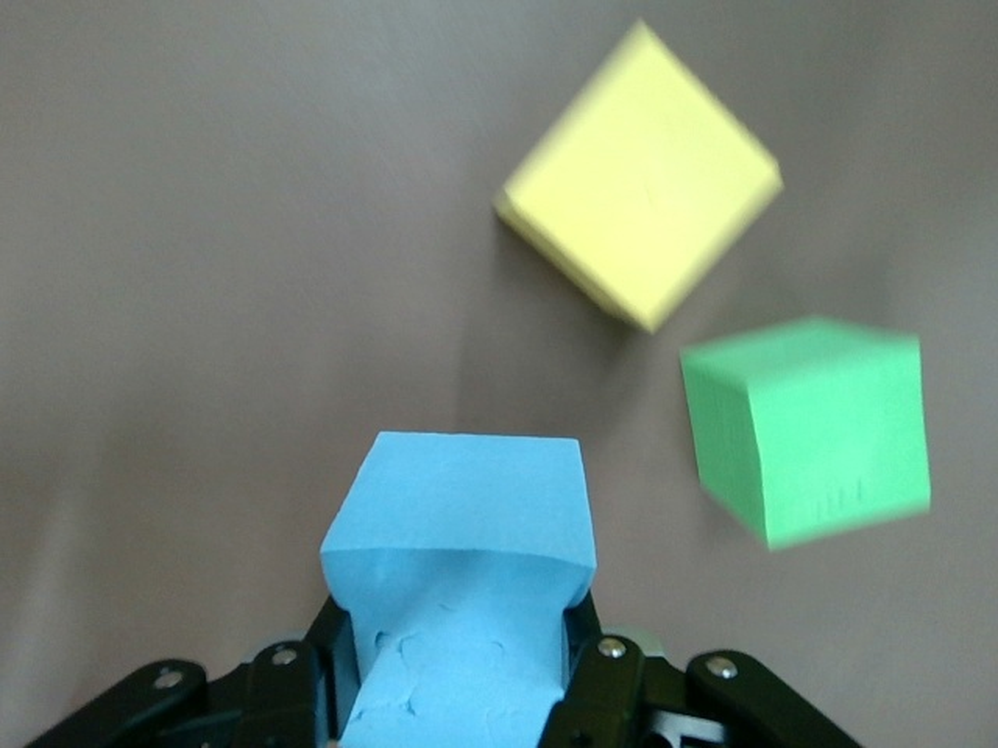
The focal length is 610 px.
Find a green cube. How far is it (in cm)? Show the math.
Pixel: (803, 427)
Endpoints: (696, 450), (923, 412)
Span in pixels = sqrt((923 - 696)^2 + (450 - 412)^2) = 230 px
Physical span ≈ 8.2 cm
Depth = focal length * physical span / span in pixels = 610 * 8.2 / 230 = 21.7 cm
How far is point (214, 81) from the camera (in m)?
0.219
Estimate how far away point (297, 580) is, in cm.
26.2
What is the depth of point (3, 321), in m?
0.231
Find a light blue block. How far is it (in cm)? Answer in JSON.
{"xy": [460, 538], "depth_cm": 12.6}
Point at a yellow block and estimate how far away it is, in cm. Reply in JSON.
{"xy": [641, 179], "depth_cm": 17.9}
